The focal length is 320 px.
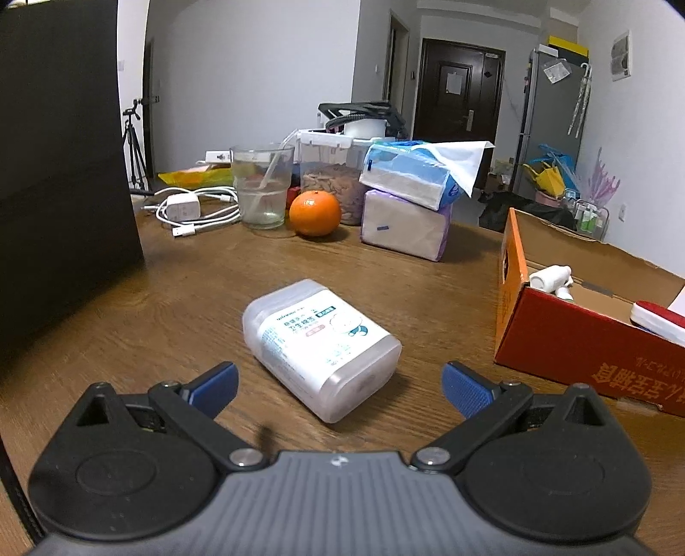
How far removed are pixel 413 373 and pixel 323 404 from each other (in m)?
0.080

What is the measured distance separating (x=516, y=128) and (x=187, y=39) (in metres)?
4.294

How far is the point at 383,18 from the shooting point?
229.2 centimetres

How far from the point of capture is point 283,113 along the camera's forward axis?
8.337 feet

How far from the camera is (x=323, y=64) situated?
2.200 meters

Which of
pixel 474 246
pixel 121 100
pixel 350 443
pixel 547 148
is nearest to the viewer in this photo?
pixel 350 443

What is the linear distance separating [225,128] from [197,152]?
52.4 cm

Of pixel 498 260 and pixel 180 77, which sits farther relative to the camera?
pixel 180 77

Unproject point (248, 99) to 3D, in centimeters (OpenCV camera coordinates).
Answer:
(-87.9, -177.0, 258.3)

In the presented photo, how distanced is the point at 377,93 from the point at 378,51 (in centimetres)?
44.9

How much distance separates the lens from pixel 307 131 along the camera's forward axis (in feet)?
1.382

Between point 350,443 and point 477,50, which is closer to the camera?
point 350,443

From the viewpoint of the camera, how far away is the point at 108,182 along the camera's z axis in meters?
0.257

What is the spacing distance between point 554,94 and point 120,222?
3.062 m

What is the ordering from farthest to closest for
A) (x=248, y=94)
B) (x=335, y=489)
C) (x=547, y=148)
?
1. (x=248, y=94)
2. (x=547, y=148)
3. (x=335, y=489)

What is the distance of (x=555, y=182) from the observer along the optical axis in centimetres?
191.6

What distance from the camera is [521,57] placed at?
2.952 meters

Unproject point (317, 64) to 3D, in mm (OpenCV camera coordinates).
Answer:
(-194, -1849, 2215)

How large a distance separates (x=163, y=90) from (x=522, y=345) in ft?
13.996

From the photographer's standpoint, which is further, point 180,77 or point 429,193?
point 180,77

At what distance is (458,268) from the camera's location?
0.358m

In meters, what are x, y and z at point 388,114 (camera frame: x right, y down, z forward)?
(0.062, -0.228, 0.379)

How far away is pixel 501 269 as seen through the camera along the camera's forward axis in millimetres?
322
